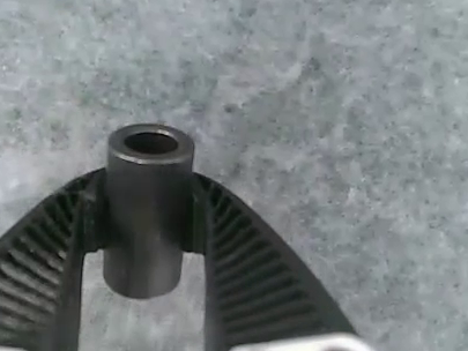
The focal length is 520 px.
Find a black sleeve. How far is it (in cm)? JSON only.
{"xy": [148, 224], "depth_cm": 11.4}
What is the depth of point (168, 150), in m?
0.124
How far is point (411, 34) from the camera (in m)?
0.152
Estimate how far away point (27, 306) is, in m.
0.086
